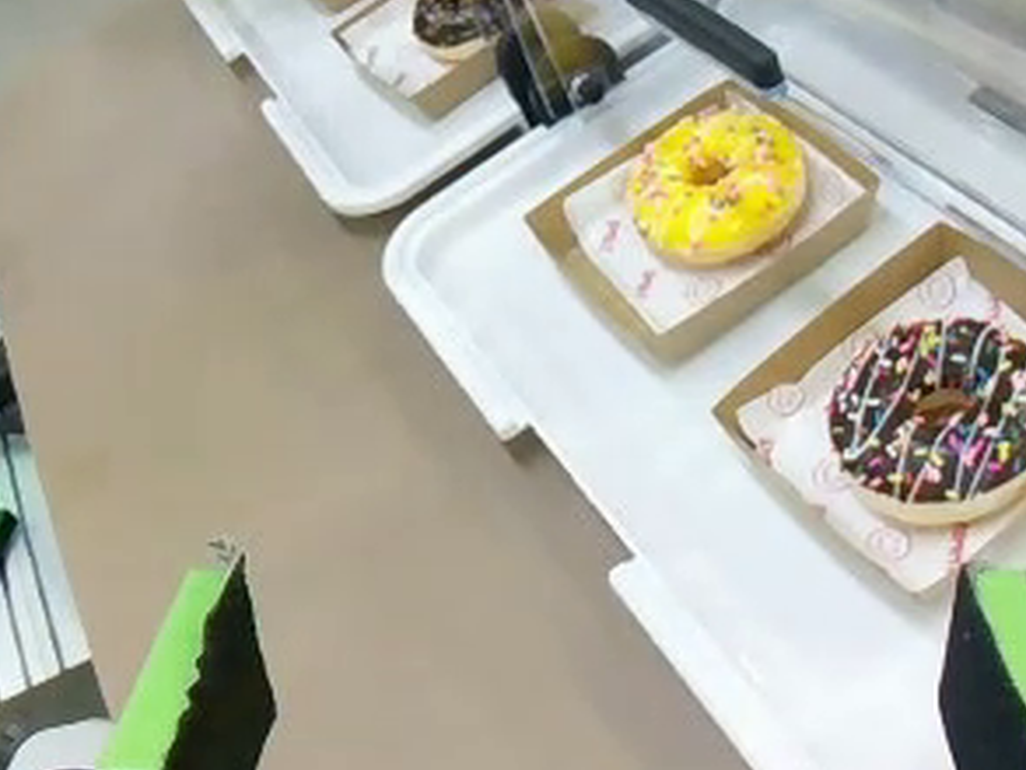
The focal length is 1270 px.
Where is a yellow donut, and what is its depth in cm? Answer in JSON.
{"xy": [719, 187], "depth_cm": 63.3}
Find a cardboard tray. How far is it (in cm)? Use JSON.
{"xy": [548, 218], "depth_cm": 67.2}
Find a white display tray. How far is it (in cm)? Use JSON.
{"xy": [796, 642], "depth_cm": 47.8}
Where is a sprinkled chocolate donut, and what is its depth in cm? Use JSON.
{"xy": [943, 414], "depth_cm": 48.8}
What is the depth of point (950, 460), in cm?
47.2
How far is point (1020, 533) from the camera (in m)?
0.464
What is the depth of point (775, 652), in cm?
47.8
